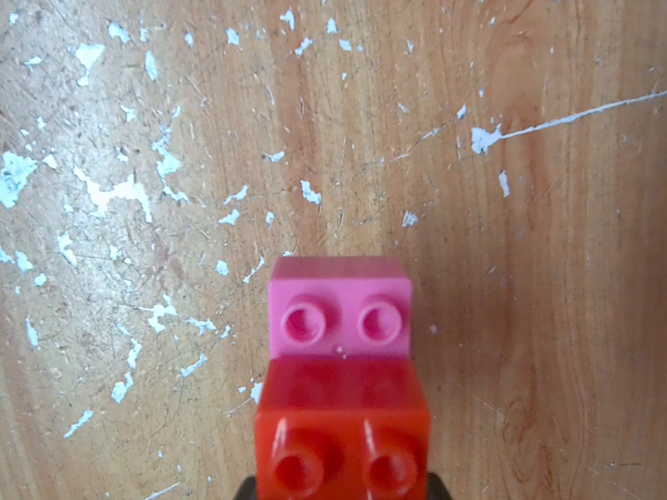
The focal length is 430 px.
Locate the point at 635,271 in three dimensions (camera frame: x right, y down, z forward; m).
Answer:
(0.141, 0.009, 0.197)

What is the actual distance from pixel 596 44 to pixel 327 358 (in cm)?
17.1

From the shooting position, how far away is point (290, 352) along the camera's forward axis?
9.0 centimetres

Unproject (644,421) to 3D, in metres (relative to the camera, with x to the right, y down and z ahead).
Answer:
(0.158, 0.081, 0.215)

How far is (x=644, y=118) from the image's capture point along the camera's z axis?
182 millimetres

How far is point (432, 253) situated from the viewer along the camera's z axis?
0.193 meters

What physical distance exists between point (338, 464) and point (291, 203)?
0.125 meters

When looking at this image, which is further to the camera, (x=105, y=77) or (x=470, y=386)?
(x=470, y=386)

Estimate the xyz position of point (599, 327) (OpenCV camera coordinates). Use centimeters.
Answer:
(12.7, 3.4, 20.3)

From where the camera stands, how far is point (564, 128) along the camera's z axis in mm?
182

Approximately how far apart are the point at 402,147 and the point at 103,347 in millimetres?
157

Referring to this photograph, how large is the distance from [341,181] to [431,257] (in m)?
0.051

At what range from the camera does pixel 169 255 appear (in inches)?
7.48

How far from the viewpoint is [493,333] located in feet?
0.664

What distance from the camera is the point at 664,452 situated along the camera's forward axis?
0.220 m

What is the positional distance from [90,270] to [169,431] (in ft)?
0.262

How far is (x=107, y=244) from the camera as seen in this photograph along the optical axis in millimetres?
188

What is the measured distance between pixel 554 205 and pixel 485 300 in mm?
49

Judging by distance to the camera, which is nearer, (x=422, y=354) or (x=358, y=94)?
(x=358, y=94)

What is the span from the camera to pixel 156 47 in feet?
0.563

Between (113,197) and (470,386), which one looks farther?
(470,386)
